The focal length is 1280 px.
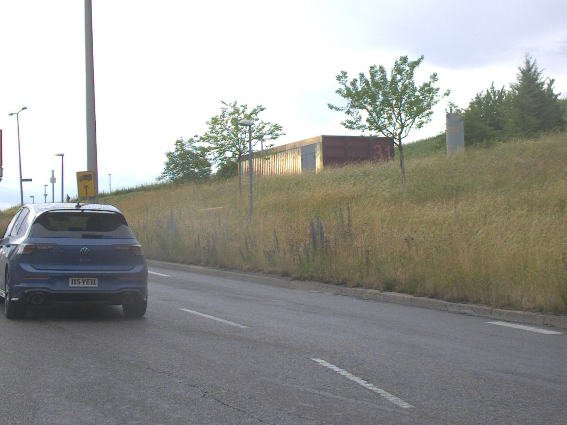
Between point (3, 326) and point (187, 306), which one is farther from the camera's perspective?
point (187, 306)

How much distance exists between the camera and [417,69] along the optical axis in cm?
4332

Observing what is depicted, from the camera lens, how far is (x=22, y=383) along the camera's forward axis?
10.4 m

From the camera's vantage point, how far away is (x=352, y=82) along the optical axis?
4355cm

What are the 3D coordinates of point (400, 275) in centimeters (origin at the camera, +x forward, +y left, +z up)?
(2095, -190, -103)

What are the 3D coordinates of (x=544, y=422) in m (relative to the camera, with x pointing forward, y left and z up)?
(8.68, -1.76, -1.41)

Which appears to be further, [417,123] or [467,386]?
[417,123]

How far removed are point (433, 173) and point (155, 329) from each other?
3566 cm

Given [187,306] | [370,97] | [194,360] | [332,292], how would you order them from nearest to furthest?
[194,360], [187,306], [332,292], [370,97]

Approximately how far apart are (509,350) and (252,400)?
452cm

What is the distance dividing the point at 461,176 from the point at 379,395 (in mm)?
40573

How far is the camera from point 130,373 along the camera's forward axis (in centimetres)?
1084

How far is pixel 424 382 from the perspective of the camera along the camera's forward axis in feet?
35.1

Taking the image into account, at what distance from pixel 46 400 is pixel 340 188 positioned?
39.7m

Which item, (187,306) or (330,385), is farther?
(187,306)

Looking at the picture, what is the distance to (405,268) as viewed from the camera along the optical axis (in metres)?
21.4

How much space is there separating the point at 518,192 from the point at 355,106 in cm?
641

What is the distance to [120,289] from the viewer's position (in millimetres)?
14928

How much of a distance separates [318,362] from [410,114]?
32.0m

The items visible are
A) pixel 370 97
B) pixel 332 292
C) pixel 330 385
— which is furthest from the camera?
pixel 370 97

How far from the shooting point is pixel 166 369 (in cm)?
1133

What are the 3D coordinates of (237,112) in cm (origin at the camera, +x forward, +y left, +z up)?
(5503, 199, 426)

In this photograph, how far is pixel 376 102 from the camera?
43.4m
